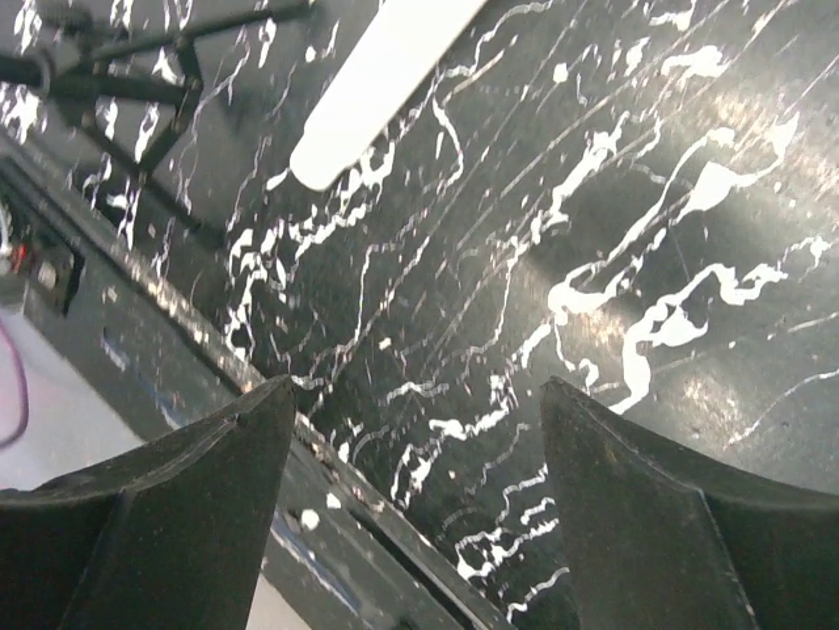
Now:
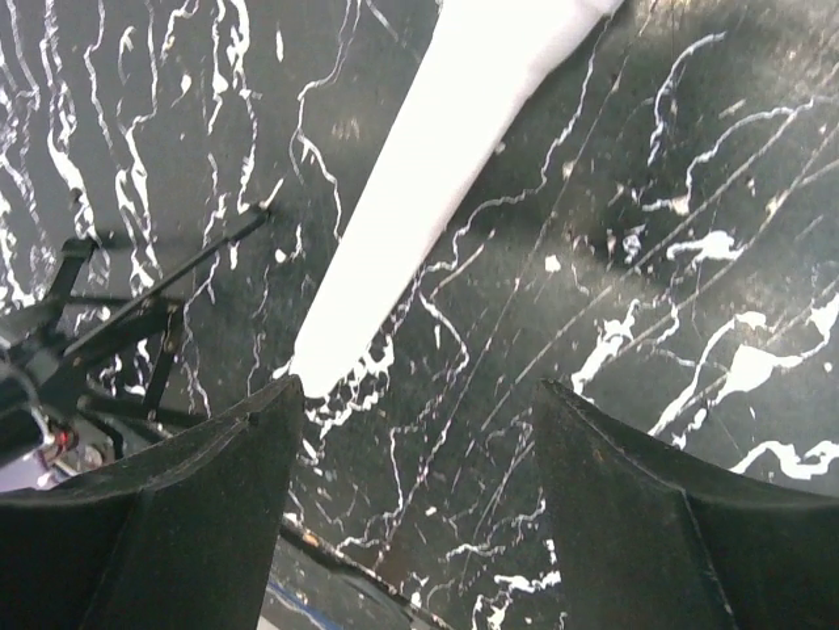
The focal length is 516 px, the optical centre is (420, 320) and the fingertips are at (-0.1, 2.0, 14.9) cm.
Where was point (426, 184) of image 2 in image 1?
out of view
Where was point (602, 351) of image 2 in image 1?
[586, 165]
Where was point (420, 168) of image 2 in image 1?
out of view
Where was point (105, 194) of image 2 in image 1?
out of view
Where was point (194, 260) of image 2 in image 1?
[231, 19]
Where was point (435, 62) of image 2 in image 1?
out of view
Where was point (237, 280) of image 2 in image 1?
[261, 79]
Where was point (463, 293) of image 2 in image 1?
[473, 100]
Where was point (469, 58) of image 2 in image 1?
out of view
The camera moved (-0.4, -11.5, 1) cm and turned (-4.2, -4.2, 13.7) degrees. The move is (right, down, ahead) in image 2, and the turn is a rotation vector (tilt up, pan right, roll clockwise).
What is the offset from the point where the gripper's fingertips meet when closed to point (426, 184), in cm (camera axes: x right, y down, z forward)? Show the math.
Same point in image 1: out of view, so can't triangulate
Estimated depth ~ 17.6 cm
Right of the camera = (x - centre x) * depth / focal length = (426 - 420) * 17.6 / 516 = 0.2 cm
Down from the camera = (y - centre y) * depth / focal length = (184 - 320) * 17.6 / 516 = -4.6 cm
Offset = (right, down, depth) - fingertips = (0.2, -4.6, 17.6) - (-0.1, 2.0, 14.9) = (0.3, -6.6, 2.7) cm
Between the fingers? no
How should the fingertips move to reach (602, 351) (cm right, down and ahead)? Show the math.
Same point in image 1: (586, 165)
Lens distortion: small
With the camera's turn undone = (586, 165) rotated by (4.2, 4.2, -13.7) degrees = (585, 77)
Parallax in y = 77 - 351 = -274 px
Pixels from centre = 77 - 320 = -243 px
Depth = (focal length * move down - pixels from centre * move ahead) / parallax = (516 * (-11.5) - (-243) * 1) / (-274) = (-5934 - (-243)) / (-274) = -5691 / (-274) = 20.8 cm
Right of the camera = (x - centre x) * depth / focal length = (602 - 420) * 20.8 / 516 = 7.3 cm
Down from the camera = (y - centre y) * depth / focal length = (351 - 320) * 20.8 / 516 = 1.2 cm
Offset = (right, down, depth) - fingertips = (7.3, 1.2, 20.8) - (-0.1, 2.0, 14.9) = (7.4, -0.8, 5.9) cm
Between the fingers? no
